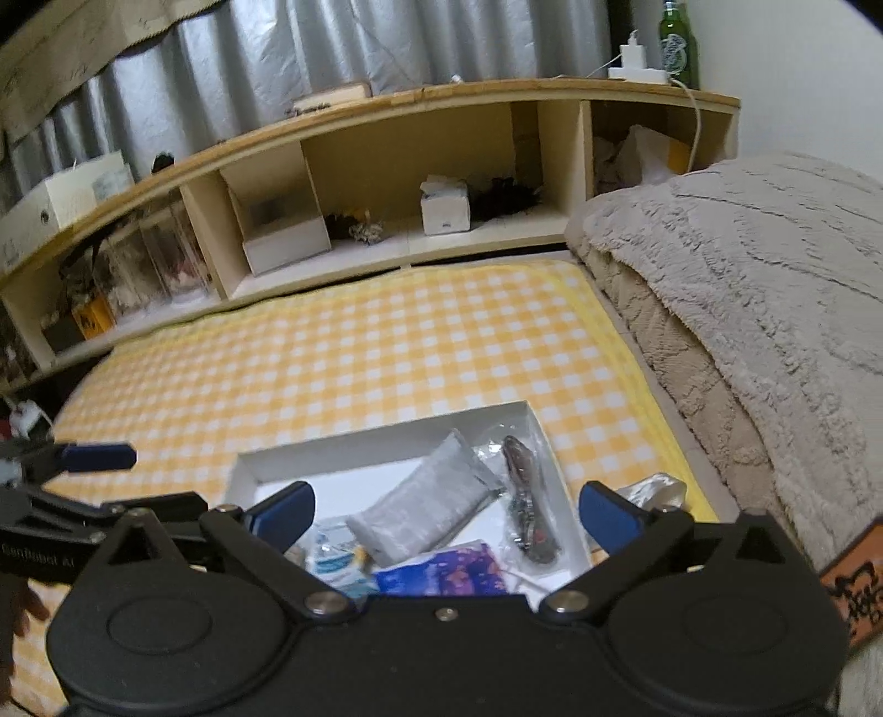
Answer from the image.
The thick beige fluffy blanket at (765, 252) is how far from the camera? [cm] Depth: 30.3 centimetres.
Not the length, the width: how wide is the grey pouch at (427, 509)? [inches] 2.6 inches or so.
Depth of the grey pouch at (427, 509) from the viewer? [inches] Depth: 13.7 inches.
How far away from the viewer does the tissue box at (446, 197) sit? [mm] I'd say 705 millimetres.
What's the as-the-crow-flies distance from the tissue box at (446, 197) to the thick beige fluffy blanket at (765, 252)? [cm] Close to 55.6 centimetres.
